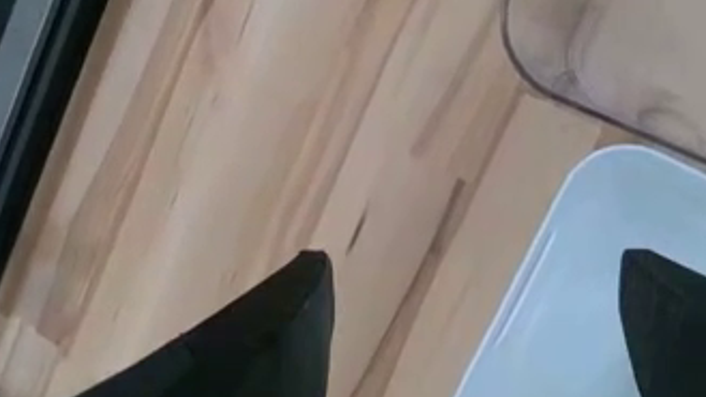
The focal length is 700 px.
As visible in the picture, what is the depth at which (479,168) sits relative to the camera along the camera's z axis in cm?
34.1

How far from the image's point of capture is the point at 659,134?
307 millimetres

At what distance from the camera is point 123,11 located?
422 mm

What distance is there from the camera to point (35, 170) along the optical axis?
0.444 meters

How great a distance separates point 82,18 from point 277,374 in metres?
0.393

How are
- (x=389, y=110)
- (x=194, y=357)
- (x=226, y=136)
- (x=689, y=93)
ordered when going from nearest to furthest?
(x=194, y=357), (x=689, y=93), (x=389, y=110), (x=226, y=136)

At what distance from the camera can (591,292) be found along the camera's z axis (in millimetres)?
317

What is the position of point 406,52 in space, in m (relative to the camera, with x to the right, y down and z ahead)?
(0.028, -0.075, 0.354)

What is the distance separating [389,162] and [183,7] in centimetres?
15.5

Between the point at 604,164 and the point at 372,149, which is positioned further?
the point at 372,149

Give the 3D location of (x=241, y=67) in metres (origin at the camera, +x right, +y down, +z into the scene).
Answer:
(-0.061, -0.073, 0.392)

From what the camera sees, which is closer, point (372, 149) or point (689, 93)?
point (689, 93)

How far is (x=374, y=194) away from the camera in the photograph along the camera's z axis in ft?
1.189

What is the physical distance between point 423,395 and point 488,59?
17.2cm

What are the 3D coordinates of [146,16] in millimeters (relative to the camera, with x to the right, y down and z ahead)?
(-120, -107, 415)

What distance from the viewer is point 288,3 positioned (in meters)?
0.380

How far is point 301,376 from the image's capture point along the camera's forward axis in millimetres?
87

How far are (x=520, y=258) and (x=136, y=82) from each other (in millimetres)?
246

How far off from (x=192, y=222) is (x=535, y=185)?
0.640ft

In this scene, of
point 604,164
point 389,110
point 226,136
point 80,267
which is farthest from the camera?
point 80,267

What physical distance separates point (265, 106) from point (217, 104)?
0.099 ft

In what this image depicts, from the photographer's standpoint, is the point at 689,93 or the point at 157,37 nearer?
the point at 689,93

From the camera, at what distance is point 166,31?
411mm
